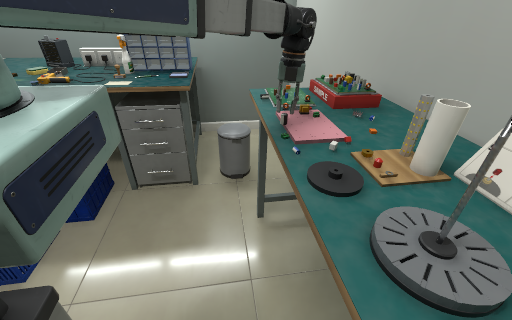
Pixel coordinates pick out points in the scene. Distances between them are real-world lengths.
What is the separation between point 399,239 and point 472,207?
22.9 centimetres

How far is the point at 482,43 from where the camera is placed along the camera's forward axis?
68.4 centimetres

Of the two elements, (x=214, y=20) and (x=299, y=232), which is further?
(x=299, y=232)

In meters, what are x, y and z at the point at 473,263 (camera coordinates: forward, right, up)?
(0.333, 0.300, -0.143)

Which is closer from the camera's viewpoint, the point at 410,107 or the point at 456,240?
the point at 456,240

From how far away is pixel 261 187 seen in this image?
1406mm

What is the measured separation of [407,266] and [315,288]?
948 mm

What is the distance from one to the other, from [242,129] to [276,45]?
1050 millimetres

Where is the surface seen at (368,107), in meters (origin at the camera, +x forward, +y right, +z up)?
(0.952, 0.443, 0.207)

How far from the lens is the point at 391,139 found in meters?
0.72

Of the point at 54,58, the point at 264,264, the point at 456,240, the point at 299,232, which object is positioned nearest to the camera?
the point at 456,240

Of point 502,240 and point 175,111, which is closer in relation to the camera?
point 502,240

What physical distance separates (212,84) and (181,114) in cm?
96.0

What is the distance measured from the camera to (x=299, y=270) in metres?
1.23

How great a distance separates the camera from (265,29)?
0.51 metres

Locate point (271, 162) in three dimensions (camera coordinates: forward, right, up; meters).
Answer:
(2.101, 0.135, -0.022)

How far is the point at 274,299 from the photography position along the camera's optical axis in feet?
3.61

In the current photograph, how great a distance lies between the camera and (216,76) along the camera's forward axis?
234.7 centimetres

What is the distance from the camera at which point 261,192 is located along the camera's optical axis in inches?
56.12

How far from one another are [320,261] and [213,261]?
562mm

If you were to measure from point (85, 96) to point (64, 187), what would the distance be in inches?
4.83

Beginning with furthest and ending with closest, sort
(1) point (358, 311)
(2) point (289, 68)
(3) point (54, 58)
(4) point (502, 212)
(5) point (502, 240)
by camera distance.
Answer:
(3) point (54, 58)
(2) point (289, 68)
(4) point (502, 212)
(5) point (502, 240)
(1) point (358, 311)

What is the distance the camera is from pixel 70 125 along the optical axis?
0.838 ft
